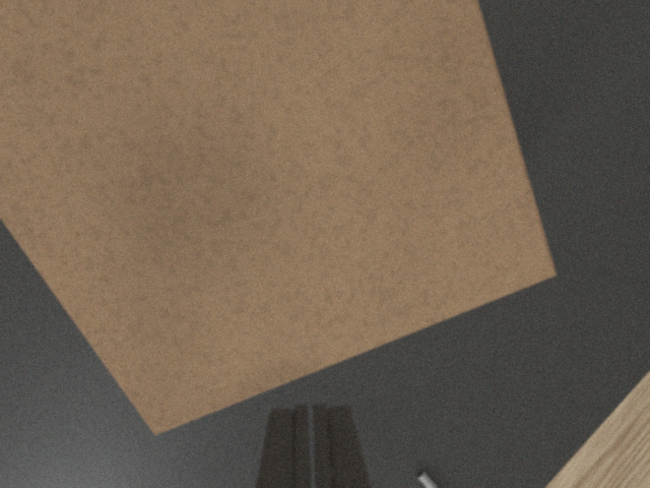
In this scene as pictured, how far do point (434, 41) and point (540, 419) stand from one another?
0.480ft

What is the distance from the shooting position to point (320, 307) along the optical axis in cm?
12.7

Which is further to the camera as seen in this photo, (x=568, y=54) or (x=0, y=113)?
(x=568, y=54)

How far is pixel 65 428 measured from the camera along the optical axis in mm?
186

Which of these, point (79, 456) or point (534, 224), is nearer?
point (534, 224)

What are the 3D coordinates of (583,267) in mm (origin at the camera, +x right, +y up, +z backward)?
(80, -7, -177)

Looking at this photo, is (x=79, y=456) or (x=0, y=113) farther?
(x=79, y=456)

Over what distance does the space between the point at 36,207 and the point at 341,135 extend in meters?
0.063

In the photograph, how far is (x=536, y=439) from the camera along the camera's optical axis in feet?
0.664

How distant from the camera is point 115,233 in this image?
117mm

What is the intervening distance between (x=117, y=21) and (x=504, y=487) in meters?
0.198

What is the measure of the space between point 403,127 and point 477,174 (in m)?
0.019

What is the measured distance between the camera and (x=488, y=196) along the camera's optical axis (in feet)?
0.391

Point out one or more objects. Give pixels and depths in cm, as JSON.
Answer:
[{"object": "box", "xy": [258, 182], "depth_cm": 11.5}]

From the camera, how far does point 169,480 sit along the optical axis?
198mm

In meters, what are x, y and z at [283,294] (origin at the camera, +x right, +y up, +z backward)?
(-0.009, -0.011, -0.125)

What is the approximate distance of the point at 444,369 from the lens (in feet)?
0.616

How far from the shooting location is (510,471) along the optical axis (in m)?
0.207
